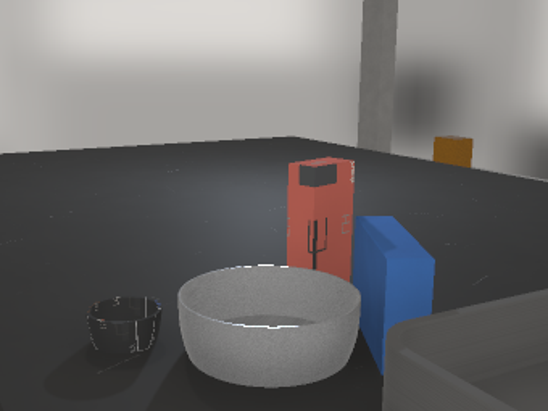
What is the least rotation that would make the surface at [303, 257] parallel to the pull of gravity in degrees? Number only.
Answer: 0
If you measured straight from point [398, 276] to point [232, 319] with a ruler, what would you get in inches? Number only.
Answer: 5.8
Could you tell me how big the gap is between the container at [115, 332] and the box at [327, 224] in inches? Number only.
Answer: 4.5
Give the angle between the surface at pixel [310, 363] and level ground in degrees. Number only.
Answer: 79
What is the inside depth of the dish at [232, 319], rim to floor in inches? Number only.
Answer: 1.5
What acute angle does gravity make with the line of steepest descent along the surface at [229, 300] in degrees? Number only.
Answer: 10
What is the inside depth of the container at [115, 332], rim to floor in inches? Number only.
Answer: 0.7
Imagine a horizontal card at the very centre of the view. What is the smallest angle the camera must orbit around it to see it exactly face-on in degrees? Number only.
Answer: 78
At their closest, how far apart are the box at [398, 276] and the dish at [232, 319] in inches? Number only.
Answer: 0.3
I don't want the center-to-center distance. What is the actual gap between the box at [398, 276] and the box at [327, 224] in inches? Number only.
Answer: 0.8
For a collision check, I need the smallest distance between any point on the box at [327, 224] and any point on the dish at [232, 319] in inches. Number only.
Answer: 0.7
